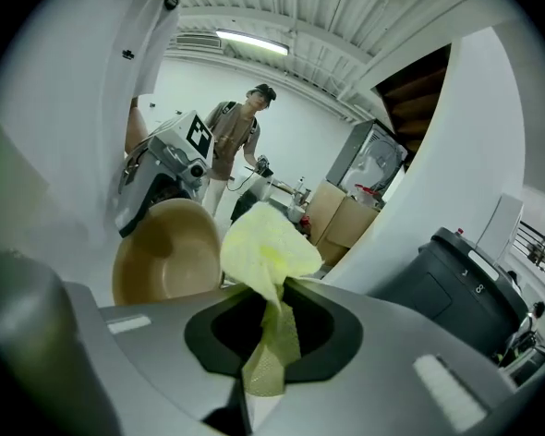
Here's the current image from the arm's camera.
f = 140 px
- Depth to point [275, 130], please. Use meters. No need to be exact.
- 2.76 m
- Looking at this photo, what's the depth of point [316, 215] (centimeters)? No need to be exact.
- 93 cm
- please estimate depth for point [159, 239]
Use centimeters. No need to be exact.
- 12 cm
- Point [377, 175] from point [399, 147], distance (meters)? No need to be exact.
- 0.43 m
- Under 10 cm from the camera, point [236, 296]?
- yes
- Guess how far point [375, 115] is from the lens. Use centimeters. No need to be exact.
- 181 cm
